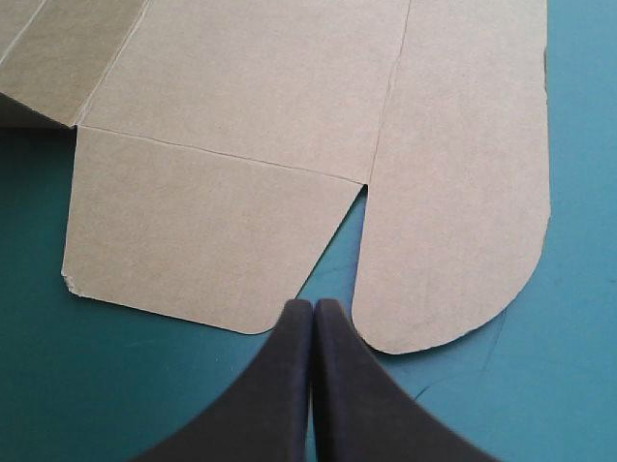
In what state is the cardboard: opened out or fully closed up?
Opened out

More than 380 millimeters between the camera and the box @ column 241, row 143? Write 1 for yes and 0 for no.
0

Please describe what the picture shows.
The picture shows brown cardboard with creases and flaps lying on a teal surface, with dark gripper fingers at the lower edge.

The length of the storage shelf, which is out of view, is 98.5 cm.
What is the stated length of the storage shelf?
The stated length of the storage shelf is 98.5 cm.

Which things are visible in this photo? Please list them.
A piece of creased brown cardboard with flaps, a teal surface and a dark gripper are visible.

